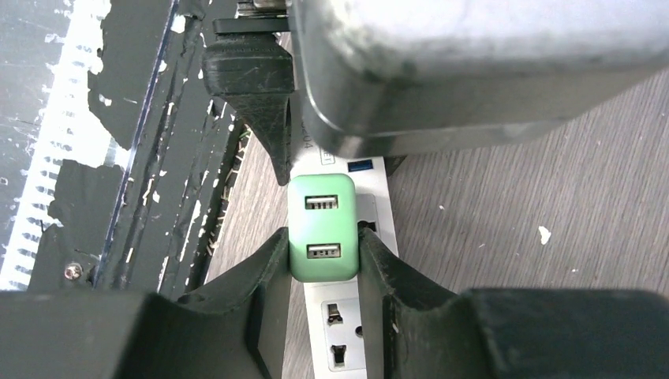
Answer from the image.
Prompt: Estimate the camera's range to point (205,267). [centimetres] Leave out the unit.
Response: 22.0

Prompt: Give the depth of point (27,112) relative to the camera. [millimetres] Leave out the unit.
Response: 225

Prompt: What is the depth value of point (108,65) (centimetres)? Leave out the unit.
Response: 22.1

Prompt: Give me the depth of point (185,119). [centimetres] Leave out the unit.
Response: 22.0

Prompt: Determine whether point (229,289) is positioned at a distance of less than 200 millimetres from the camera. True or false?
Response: True

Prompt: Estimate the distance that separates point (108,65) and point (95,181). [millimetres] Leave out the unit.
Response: 77

